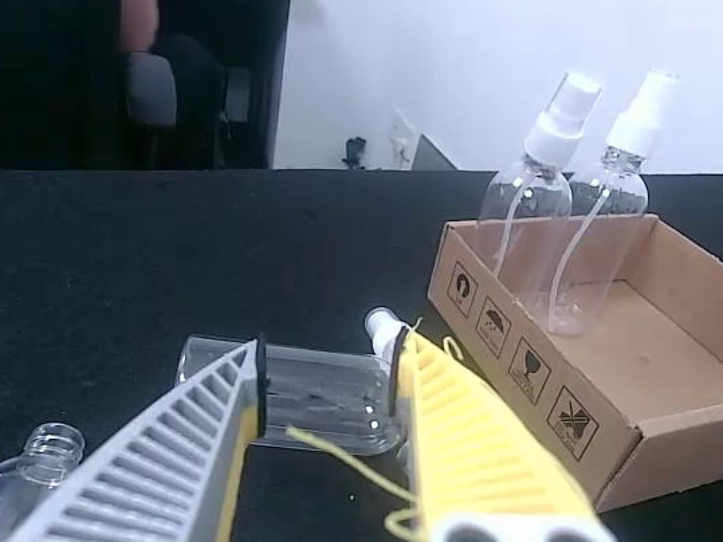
> Estimate how far from the lens point column 408, row 11 is. Use cm.
roughly 143.6cm
> Report the point-to-point distance between point column 255, row 416 and point column 52, row 522. Use cm.
roughly 4.2cm
> the depth at point column 57, row 6? Use cm.
roughly 57.9cm
